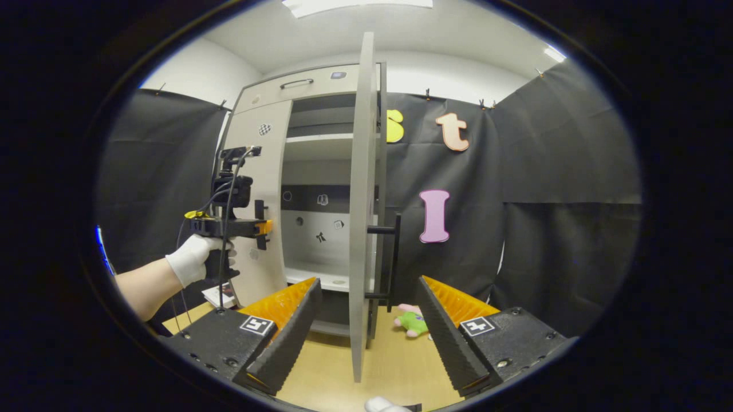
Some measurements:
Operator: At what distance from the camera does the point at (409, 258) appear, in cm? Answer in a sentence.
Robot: The z-distance from the camera to the point at (409, 258) is 95.3 cm.
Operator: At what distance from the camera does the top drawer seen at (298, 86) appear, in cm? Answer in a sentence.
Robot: The z-distance from the camera to the top drawer seen at (298, 86) is 41.7 cm.
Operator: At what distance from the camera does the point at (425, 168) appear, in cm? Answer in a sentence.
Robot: The z-distance from the camera to the point at (425, 168) is 92.3 cm.
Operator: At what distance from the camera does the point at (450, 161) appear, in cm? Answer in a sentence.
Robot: The z-distance from the camera to the point at (450, 161) is 92.5 cm.
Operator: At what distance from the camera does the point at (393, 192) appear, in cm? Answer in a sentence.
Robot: The z-distance from the camera to the point at (393, 192) is 95.2 cm.
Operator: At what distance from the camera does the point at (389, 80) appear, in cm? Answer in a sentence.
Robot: The z-distance from the camera to the point at (389, 80) is 97.8 cm.
